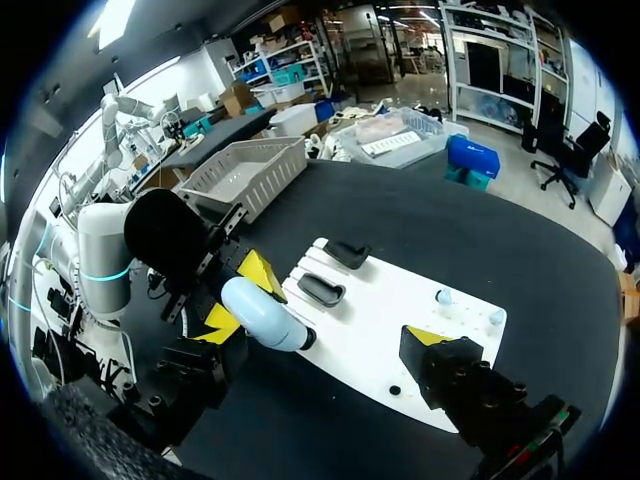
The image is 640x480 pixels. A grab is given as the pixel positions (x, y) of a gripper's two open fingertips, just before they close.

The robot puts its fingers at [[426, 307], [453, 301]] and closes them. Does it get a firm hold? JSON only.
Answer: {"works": true}

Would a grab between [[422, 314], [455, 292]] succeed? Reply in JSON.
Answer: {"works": true}

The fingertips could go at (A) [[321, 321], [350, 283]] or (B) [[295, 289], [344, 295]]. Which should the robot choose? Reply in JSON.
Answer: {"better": "A", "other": "finger_hits_object"}

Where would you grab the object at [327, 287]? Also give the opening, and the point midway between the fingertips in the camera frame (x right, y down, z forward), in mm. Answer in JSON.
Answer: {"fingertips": [[313, 310], [334, 280]], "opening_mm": 49, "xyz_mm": [0, 56, 262]}

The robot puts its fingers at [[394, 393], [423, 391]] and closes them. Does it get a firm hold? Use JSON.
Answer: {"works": false, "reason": "finger_hits_object"}

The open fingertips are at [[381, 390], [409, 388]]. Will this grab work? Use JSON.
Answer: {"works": true}

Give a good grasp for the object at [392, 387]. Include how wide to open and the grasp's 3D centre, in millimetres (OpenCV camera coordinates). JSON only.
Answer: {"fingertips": [[393, 375], [396, 402]], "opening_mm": 32, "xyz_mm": [75, 146, 178]}

